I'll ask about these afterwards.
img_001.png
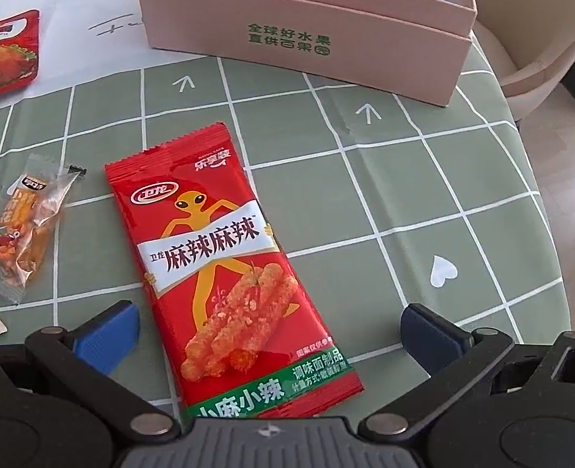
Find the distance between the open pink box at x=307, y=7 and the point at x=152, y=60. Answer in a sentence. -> A string stretched from the open pink box at x=307, y=7 to the point at x=152, y=60 would measure 10.9 centimetres.
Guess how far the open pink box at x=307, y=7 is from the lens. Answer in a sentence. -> Relative to the camera, the open pink box at x=307, y=7 sits at a depth of 18.9 centimetres.
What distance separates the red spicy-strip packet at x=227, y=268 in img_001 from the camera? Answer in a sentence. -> The depth of the red spicy-strip packet at x=227, y=268 in img_001 is 15.5 centimetres.
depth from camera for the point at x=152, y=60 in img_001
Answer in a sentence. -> The estimated depth of the point at x=152, y=60 in img_001 from the camera is 23.3 centimetres.
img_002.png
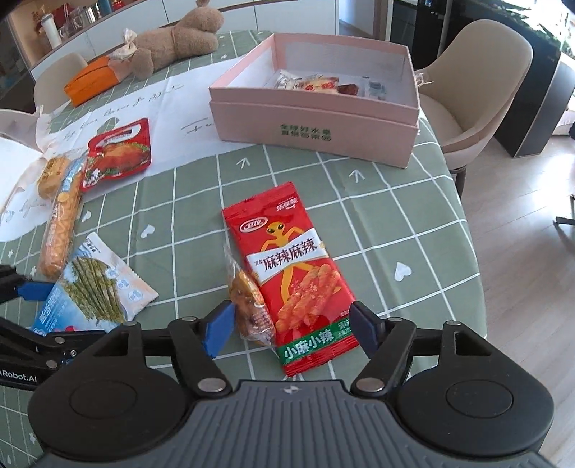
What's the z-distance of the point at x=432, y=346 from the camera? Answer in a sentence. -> The point at x=432, y=346 sits 7.7 centimetres from the camera.
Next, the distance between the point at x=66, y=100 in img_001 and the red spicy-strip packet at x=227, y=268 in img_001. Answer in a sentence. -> The distance separating the point at x=66, y=100 in img_001 and the red spicy-strip packet at x=227, y=268 in img_001 is roughly 16.2 centimetres.
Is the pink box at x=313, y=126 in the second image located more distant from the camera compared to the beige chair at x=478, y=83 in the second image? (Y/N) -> N.
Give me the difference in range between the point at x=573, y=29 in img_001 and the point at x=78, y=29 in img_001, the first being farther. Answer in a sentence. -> Depth-wise, the point at x=573, y=29 in img_001 exceeds the point at x=78, y=29 in img_001 by 31.7 centimetres.
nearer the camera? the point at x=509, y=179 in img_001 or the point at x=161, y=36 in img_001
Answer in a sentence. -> Weighing the point at x=509, y=179 in img_001 against the point at x=161, y=36 in img_001 for camera distance, the nearer is the point at x=509, y=179 in img_001.
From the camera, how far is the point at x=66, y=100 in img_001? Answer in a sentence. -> The point at x=66, y=100 in img_001 appears at a camera distance of 21.4 centimetres.
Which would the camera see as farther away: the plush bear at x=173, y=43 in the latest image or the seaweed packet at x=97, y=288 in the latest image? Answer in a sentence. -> From the camera's viewpoint, the farther of the plush bear at x=173, y=43 in the latest image and the seaweed packet at x=97, y=288 in the latest image is the plush bear.
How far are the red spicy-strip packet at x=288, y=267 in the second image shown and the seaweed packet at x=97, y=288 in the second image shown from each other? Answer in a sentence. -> The distance separating the red spicy-strip packet at x=288, y=267 in the second image shown and the seaweed packet at x=97, y=288 in the second image shown is roughly 15.8 centimetres.
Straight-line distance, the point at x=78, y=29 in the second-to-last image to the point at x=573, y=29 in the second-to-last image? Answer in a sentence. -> A straight line from the point at x=78, y=29 in the second-to-last image to the point at x=573, y=29 in the second-to-last image would be 84.8 centimetres long.
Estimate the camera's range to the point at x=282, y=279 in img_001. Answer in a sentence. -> Measured from the camera, the point at x=282, y=279 in img_001 is 15.3 centimetres away.
